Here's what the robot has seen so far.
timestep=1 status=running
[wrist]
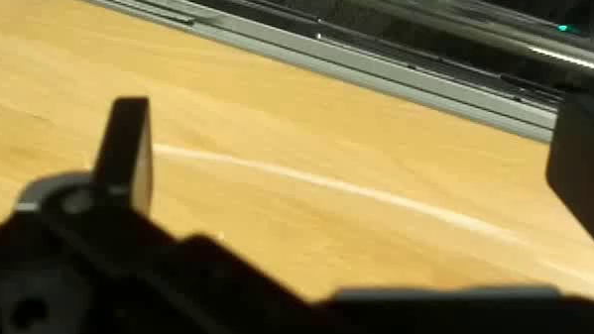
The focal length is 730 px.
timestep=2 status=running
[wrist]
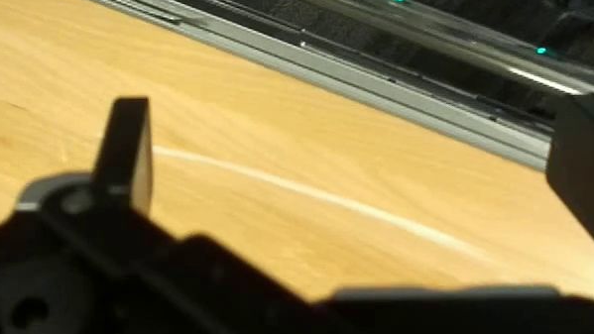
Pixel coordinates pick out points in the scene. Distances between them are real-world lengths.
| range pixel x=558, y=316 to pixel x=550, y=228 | 360 mm |
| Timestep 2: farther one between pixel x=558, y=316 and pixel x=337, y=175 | pixel x=337, y=175 |
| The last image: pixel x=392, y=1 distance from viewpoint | 498 mm |
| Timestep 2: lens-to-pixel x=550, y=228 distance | 437 mm |
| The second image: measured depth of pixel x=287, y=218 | 445 mm |
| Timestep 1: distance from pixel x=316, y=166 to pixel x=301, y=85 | 49 mm |
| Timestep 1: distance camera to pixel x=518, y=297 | 100 mm |
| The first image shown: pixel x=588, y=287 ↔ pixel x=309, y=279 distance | 157 mm |
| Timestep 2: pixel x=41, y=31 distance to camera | 449 mm |
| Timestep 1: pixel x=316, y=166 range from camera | 440 mm |
